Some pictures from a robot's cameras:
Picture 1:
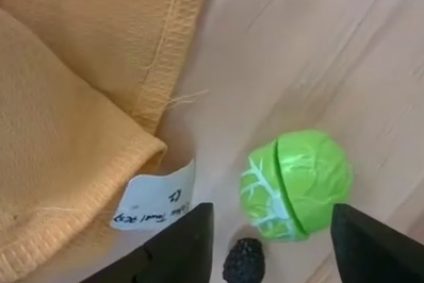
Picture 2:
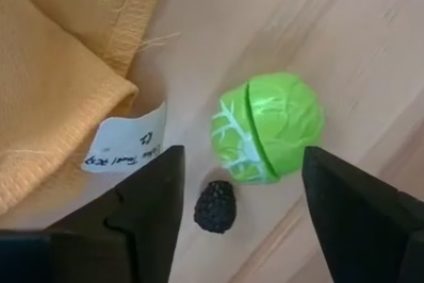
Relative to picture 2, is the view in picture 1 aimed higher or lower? higher
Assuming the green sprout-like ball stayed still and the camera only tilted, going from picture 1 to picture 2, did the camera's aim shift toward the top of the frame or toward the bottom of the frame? toward the bottom of the frame
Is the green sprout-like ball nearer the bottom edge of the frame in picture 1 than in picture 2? yes
